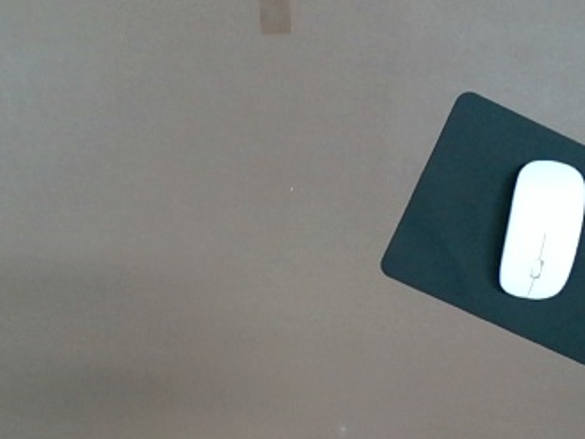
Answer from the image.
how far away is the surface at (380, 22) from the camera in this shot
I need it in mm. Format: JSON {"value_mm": 570}
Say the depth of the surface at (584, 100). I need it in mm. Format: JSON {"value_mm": 566}
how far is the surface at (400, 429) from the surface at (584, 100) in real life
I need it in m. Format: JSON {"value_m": 0.316}
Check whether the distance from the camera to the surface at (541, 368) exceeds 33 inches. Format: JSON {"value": false}
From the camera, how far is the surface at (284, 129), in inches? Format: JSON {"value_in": 22.8}
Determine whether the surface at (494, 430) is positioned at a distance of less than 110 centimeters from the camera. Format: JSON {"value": true}
